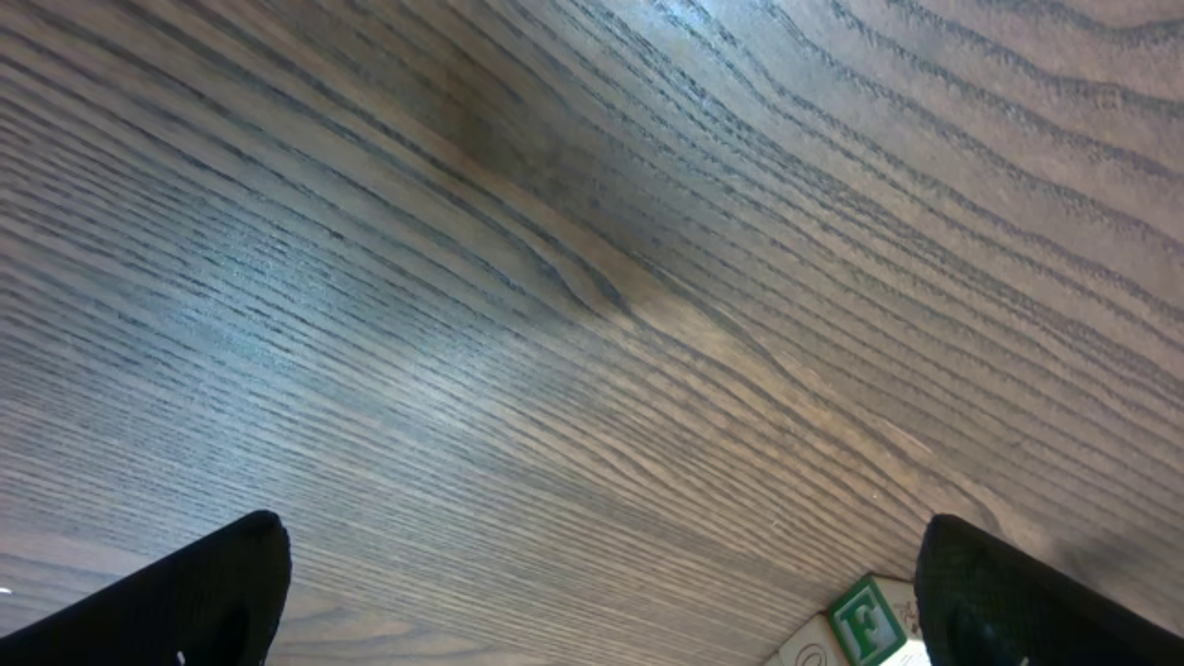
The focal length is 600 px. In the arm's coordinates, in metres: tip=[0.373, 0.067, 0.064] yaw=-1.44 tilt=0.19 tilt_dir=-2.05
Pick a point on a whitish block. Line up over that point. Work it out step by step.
Whitish block: pixel (874, 618)
Going straight down, the gripper lands at: (547, 316)
Gap right in the image ≈ 0.124 m
Gap up in the image ≈ -0.143 m
Image right, in the arm's axes = (cos(yaw), sin(yaw)) = (cos(-1.44), sin(-1.44)) = (0.130, -0.991)
Image up, in the arm's axes = (-sin(yaw), cos(yaw)) = (0.991, 0.130)
Move = gap right * image right + gap up * image up = 0.124 * (0.130, -0.991) + (-0.143) * (0.991, 0.130) = (-0.126, -0.141) m
Goal = tip + move = (0.373, 0.067) + (-0.126, -0.141) = (0.247, -0.074) m
Distance to move = sqrt((-0.126)^2 + (-0.141)^2) = 0.189 m
Lined up already (within 0.02 m)? 0.189 >= 0.02, so no
